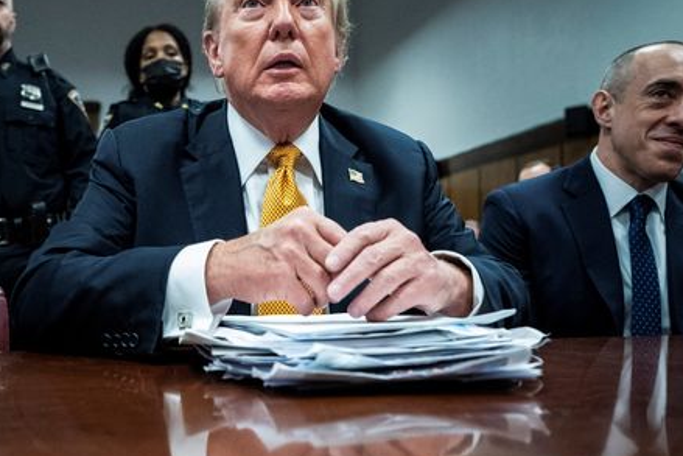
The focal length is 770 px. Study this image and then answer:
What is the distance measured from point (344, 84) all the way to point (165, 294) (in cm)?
781

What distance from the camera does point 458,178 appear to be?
6332 mm

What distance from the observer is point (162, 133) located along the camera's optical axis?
1456mm

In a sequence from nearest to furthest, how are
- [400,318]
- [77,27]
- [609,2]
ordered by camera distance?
[400,318] < [609,2] < [77,27]

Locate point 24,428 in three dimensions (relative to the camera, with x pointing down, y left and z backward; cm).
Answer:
(15, 24, -55)

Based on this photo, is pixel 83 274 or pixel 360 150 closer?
pixel 83 274

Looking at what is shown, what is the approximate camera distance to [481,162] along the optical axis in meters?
5.86

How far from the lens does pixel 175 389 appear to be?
2.48 feet

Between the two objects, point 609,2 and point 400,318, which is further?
point 609,2

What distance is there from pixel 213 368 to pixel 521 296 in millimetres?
649

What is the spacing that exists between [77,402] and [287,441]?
255 mm

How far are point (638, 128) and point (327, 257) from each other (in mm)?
1761

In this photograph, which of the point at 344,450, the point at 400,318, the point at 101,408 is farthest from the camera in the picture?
the point at 400,318

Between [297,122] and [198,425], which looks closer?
[198,425]

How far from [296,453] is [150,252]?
2.15ft

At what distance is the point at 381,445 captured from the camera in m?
0.51

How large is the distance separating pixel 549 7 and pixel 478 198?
1.51 meters

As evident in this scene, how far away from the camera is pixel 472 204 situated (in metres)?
6.14

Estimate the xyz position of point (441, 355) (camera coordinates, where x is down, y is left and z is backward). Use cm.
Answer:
(12, -9, -76)

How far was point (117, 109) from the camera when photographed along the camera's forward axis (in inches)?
136

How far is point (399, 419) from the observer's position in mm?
599

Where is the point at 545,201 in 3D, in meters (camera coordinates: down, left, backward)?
(-0.07, -0.54, -2.19)

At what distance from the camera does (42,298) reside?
3.66 ft
